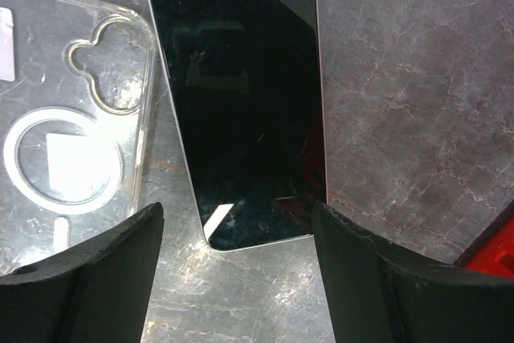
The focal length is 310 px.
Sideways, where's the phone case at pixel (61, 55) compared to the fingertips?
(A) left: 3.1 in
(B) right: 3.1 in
A
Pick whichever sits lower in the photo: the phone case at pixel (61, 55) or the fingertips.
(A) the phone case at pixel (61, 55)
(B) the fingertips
B
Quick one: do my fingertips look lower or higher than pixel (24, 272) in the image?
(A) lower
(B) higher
B
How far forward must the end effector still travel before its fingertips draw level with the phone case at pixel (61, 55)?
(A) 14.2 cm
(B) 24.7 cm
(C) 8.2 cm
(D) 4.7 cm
D
